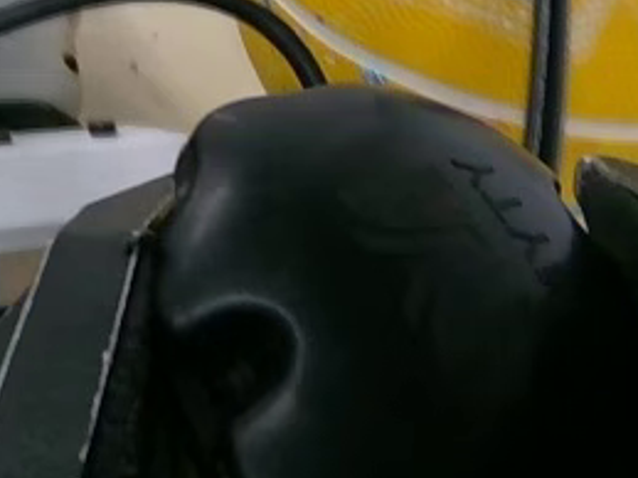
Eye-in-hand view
Measured from the camera, the surface at x=67, y=449 is 0.060 metres away.
The surface at x=419, y=294 lies at roughly 0.074 metres from the camera.
The black T-handle located at x=373, y=324 lies at roughly 0.073 metres from the camera.
